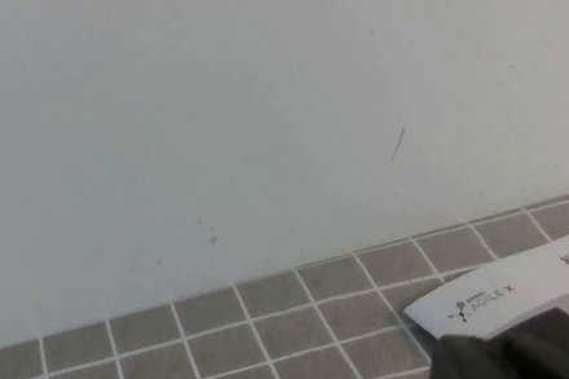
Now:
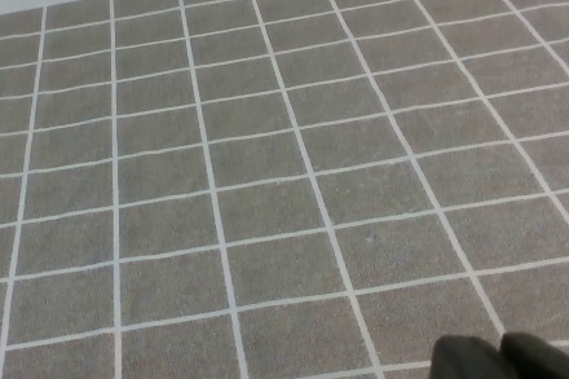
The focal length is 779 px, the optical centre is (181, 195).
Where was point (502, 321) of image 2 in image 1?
out of view
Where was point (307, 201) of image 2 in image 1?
out of view
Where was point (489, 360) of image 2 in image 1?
on the gripper
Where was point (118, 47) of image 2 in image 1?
out of view
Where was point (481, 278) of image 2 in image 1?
out of view
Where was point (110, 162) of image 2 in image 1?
out of view
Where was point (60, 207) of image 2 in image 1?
out of view
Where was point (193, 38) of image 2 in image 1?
out of view
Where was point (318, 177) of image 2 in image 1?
out of view
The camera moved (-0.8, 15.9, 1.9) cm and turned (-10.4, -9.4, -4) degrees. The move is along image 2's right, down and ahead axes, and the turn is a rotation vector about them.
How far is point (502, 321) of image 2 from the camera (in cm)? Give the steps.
Same point in image 1: out of view, so can't triangulate
Depth: about 31.2 cm
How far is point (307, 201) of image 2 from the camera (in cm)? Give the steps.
Same point in image 1: out of view, so can't triangulate
Depth: about 38.4 cm
